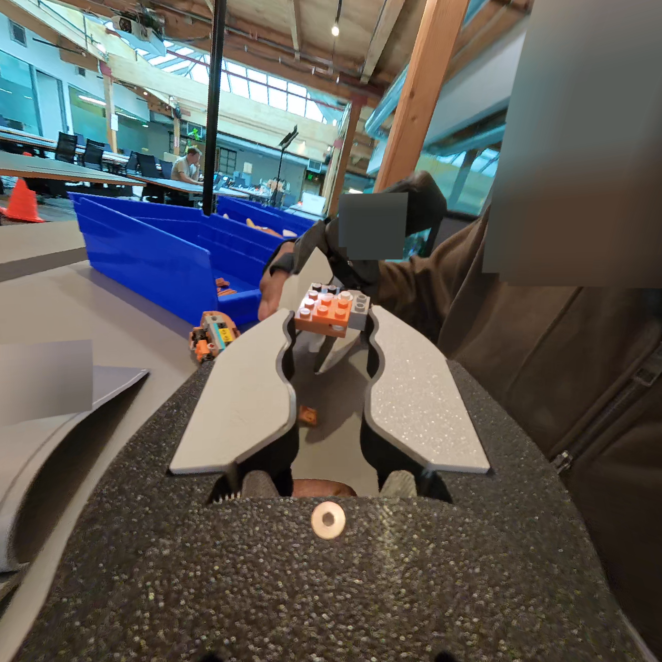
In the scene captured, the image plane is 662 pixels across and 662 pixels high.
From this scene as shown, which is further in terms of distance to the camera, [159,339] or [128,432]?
[159,339]

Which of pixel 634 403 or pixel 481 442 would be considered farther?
pixel 634 403

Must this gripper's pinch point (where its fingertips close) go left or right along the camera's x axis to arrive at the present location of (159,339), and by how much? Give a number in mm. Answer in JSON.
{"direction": "left", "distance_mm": 189}

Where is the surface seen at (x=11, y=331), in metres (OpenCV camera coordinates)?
(-0.297, 0.000, 0.258)

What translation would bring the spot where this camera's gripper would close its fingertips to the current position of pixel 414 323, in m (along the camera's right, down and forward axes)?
(0.143, -0.004, 0.327)

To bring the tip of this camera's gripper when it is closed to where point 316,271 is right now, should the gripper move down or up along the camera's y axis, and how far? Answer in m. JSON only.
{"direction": "up", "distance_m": 0.040}

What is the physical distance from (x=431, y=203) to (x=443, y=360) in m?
0.17

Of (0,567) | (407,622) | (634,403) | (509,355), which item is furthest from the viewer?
(509,355)

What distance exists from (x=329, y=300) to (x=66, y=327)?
1.020 ft

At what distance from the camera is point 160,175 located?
428.8 centimetres

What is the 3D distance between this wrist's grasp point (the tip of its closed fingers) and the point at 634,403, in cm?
21.0

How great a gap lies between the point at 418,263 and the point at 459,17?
1.80 meters

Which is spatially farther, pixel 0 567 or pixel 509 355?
pixel 509 355

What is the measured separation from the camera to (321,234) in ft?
0.81

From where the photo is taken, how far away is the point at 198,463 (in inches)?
2.48

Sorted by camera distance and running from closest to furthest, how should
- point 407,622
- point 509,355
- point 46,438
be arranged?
point 407,622
point 46,438
point 509,355

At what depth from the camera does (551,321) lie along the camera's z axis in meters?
0.24

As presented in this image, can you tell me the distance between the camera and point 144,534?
51mm

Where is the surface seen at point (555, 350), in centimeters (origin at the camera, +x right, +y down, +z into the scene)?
(19.0, 1.7, 23.5)

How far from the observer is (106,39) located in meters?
5.00

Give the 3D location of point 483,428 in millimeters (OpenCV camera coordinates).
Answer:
(39, 25, 70)

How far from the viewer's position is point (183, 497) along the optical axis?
0.186 feet

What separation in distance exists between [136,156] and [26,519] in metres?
5.20

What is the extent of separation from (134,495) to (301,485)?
0.15m

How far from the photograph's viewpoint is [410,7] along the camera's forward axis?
3.35 metres

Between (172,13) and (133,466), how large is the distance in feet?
23.56

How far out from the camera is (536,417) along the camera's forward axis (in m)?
0.24
